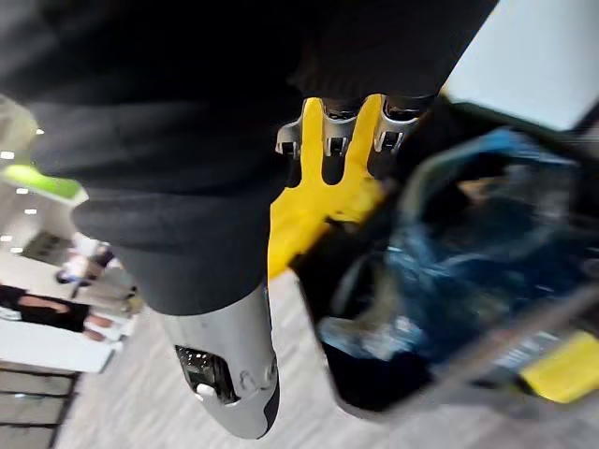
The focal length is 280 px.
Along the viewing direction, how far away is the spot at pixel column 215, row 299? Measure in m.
0.064 m, roughly.
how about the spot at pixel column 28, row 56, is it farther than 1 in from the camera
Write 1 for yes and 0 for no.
1
